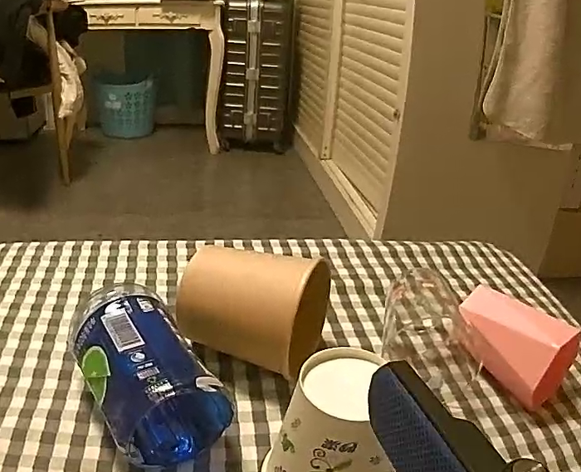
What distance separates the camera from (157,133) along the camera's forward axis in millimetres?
2484

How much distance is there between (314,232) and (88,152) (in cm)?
116.3

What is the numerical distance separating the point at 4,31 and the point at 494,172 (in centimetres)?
144.3

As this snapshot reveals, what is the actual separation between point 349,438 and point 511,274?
1.214ft

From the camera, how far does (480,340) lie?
36.8 cm

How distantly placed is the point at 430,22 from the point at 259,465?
111.2 cm

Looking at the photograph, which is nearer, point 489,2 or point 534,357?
point 534,357

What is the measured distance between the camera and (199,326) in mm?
340

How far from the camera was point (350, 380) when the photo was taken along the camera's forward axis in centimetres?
25.2

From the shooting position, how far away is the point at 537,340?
33.0 cm

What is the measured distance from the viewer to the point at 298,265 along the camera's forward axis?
334mm

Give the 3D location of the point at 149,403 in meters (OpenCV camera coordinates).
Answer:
(-0.068, 0.085, 0.241)

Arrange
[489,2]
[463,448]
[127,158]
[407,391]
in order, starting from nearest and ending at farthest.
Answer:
[463,448] < [407,391] < [489,2] < [127,158]

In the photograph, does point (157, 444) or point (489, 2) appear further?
point (489, 2)

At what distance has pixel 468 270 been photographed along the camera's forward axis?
0.520 m

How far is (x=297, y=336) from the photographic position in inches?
14.84

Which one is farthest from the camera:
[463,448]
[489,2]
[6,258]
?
[489,2]

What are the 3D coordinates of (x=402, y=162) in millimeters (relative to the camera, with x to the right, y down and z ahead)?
(292, -182, 1276)

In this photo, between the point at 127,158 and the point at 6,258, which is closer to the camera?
the point at 6,258

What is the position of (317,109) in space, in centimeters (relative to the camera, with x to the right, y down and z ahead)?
(12.7, -52.8, 213.1)

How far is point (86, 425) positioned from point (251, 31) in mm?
2090

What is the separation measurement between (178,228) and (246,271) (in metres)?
1.327

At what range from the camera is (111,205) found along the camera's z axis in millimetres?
1717
